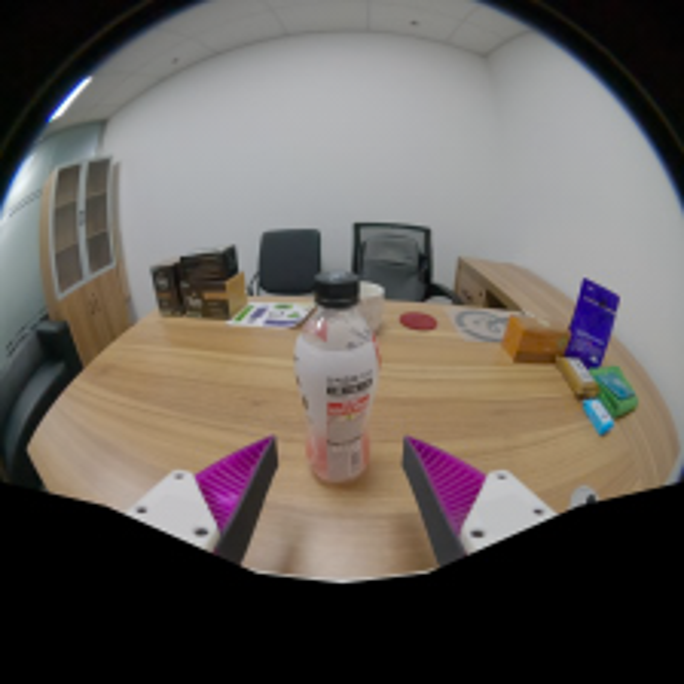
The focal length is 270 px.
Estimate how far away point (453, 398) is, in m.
0.373
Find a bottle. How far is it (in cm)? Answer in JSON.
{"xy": [337, 349], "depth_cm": 17.2}
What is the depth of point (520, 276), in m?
1.070
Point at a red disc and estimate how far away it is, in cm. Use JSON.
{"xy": [410, 319], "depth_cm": 59.8}
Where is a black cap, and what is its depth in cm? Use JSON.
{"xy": [334, 288], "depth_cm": 16.5}
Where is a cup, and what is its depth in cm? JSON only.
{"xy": [374, 309], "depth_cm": 50.1}
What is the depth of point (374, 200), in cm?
153.4
